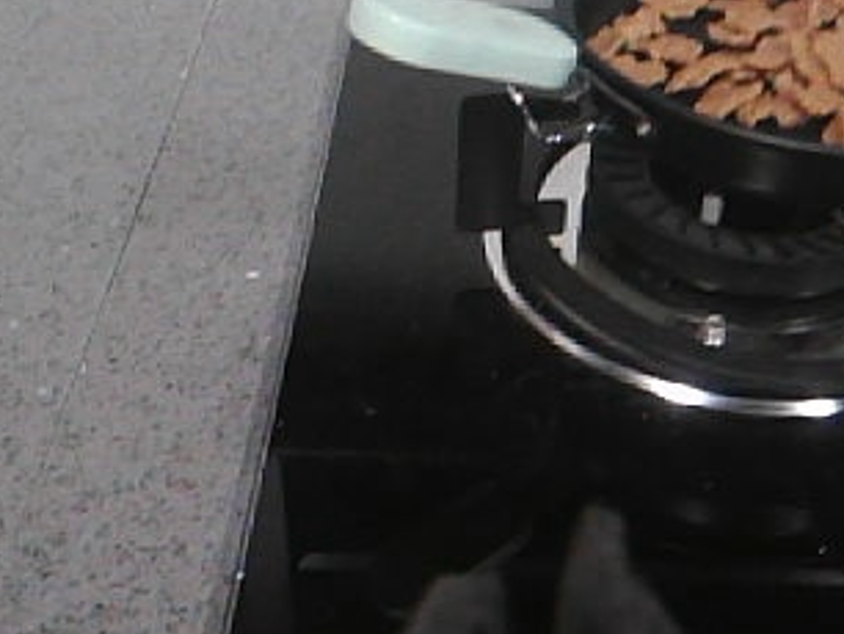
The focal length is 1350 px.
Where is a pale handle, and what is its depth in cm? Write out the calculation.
Location: (423, 26)
Opposite edges: (348, 10), (574, 63)
Size in the image = √((574 − 348)² + (63 − 10)²) = 232 px
Actual size ≈ 6.1 cm
Depth = focal length × actual size / size in the image = 1350 × 6.1 / 232 = 35.5 cm
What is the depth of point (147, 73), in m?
0.535
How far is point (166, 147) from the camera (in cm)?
49.7
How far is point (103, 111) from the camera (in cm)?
51.3
